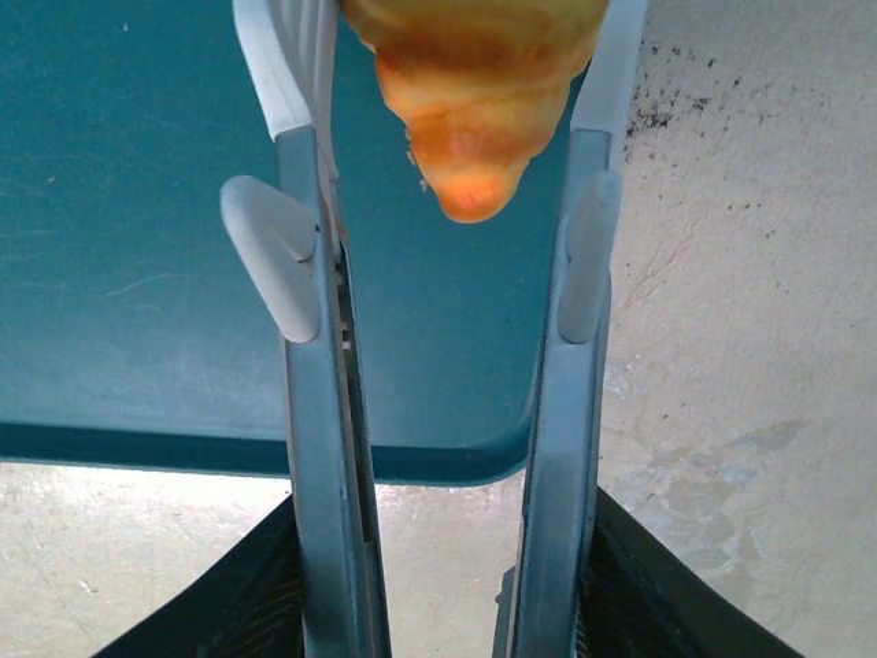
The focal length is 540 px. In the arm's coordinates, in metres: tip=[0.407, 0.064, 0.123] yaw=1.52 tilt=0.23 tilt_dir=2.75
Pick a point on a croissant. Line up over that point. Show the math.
Croissant: pixel (476, 74)
Where the gripper would land: (425, 338)
Gap right in the image ~ 0.013 m
Gap up in the image ~ 0.083 m
Image right, in the arm's axes = (cos(yaw), sin(yaw)) = (cos(1.52), sin(1.52)) = (0.051, 0.999)
Image up, in the arm's axes = (-sin(yaw), cos(yaw)) = (-0.999, 0.051)
Move = gap right * image right + gap up * image up = 0.013 * (0.051, 0.999) + 0.083 * (-0.999, 0.051) = (-0.082, 0.017) m
Goal = tip + move = (0.407, 0.064) + (-0.082, 0.017) = (0.325, 0.081) m
Length of the move = sqrt((-0.082)**2 + 0.017**2) = 0.084 m
Lined up already (within 0.02 m)? 0.084 >= 0.02, so no
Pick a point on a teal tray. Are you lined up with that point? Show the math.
Teal tray: pixel (141, 352)
Where the gripper would land: (425, 338)
Gap right in the image ~ -0.104 m
Gap up in the image ~ -0.003 m
Image right, in the arm's axes = (cos(yaw), sin(yaw)) = (cos(1.52), sin(1.52)) = (0.051, 0.999)
Image up, in the arm's axes = (-sin(yaw), cos(yaw)) = (-0.999, 0.051)
Move = gap right * image right + gap up * image up = -0.104 * (0.051, 0.999) + (-0.003) * (-0.999, 0.051) = (-0.002, -0.104) m
Goal = tip + move = (0.407, 0.064) + (-0.002, -0.104) = (0.405, -0.040) m
Length of the move = sqrt((-0.002)**2 + (-0.104)**2) = 0.104 m
Lined up (within 0.02 m)? 0.104 >= 0.02, so no
